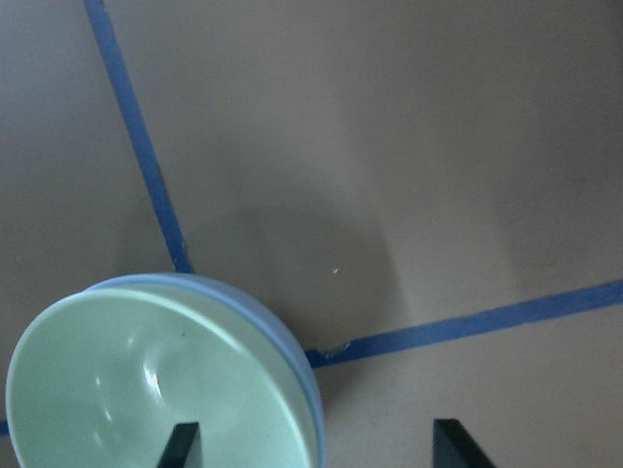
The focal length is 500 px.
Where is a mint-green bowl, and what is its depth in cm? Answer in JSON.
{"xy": [131, 357], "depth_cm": 25.3}
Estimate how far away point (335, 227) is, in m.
0.231
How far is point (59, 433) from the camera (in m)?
0.238
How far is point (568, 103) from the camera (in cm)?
19.6
